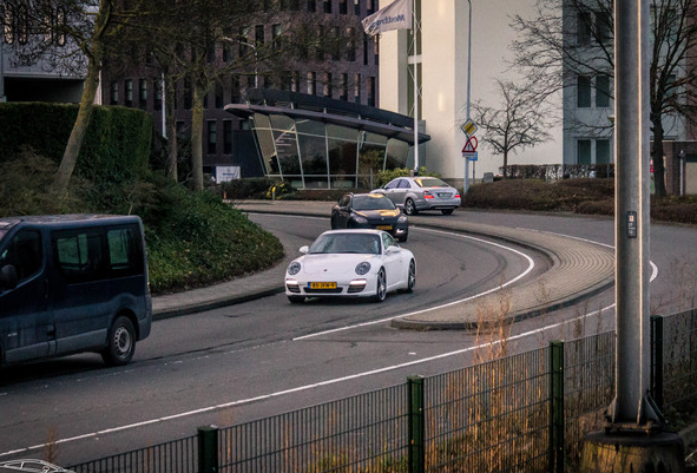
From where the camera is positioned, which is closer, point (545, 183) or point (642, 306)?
point (642, 306)

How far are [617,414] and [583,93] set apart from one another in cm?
7055

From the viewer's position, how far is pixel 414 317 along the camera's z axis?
18.6 metres

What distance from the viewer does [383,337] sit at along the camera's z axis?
17150mm

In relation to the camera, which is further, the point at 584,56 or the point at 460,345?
the point at 584,56

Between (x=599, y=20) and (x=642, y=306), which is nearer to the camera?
(x=642, y=306)

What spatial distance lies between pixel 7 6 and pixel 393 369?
51.5 feet

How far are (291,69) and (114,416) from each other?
26.7 m

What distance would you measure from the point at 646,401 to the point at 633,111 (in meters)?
2.26

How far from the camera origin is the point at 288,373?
45.3 feet

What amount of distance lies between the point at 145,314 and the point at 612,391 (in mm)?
7857

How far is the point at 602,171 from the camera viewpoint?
69.1m

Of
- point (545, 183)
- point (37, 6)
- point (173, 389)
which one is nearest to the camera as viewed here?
point (173, 389)

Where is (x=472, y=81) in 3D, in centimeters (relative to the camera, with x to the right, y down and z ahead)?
(857, -1069, 7570)

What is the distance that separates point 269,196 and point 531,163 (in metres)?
20.4

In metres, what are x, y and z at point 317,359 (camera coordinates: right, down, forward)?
(-0.42, 1.69, 15.03)

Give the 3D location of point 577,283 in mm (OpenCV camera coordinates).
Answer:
(4907, 1012, 23450)

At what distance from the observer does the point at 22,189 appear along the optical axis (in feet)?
73.3

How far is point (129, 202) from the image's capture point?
87.4 feet

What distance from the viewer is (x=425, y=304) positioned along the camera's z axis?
2158 cm

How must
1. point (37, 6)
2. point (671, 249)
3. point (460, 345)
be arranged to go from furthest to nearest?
1. point (671, 249)
2. point (37, 6)
3. point (460, 345)

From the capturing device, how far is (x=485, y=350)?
403 inches

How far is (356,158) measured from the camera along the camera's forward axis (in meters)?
71.5
